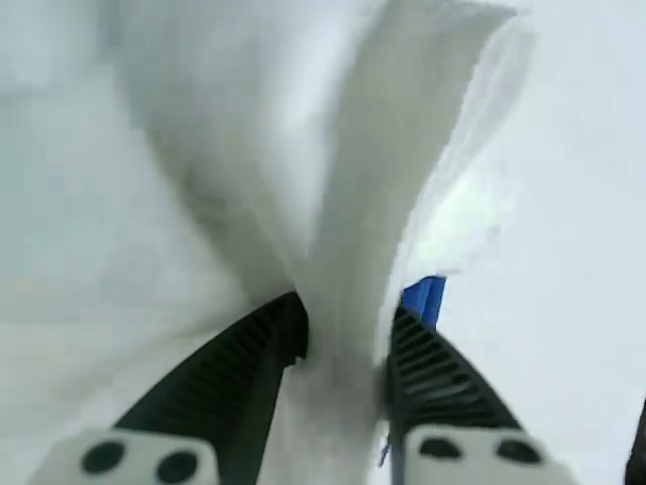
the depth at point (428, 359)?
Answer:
about 10.4cm
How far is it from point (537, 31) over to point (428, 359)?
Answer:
about 22.5cm
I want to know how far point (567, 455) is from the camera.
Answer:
about 29.9cm
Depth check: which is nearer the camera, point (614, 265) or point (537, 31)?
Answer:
point (537, 31)
